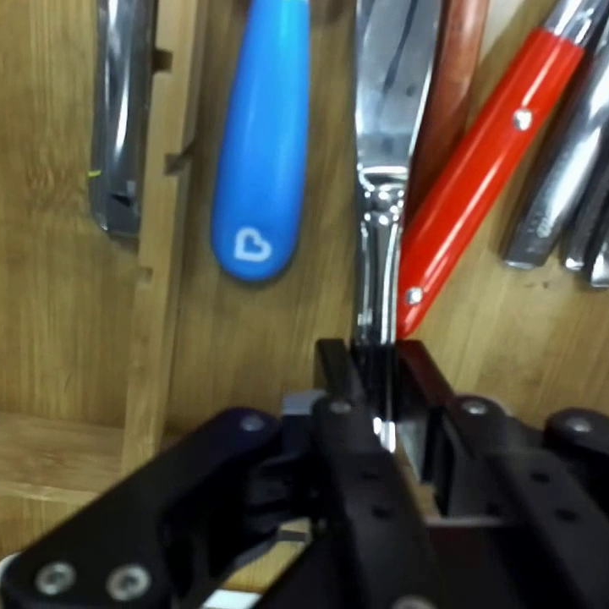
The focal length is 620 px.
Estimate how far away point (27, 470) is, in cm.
18.5
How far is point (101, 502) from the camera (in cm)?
9.7
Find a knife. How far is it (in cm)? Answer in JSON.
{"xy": [392, 109], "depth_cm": 14.9}
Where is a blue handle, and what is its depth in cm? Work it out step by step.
Position in the image: (260, 161)
Edges: (224, 134), (307, 145)
Size in the image = √((307 - 224)² + (145 - 134)²) = 84 px
Actual size ≈ 2.1 cm
Depth = focal length · actual size / size in the image = 620 · 2.1 / 84 = 15.5 cm
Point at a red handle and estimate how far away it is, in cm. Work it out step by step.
Position in the image: (479, 181)
Edges: (446, 164), (497, 197)
Size in the image = √((497 - 446)² + (197 - 164)²) = 61 px
Actual size ≈ 1.5 cm
Depth = focal length · actual size / size in the image = 620 · 1.5 / 61 = 15.2 cm
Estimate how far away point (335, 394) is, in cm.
13.9
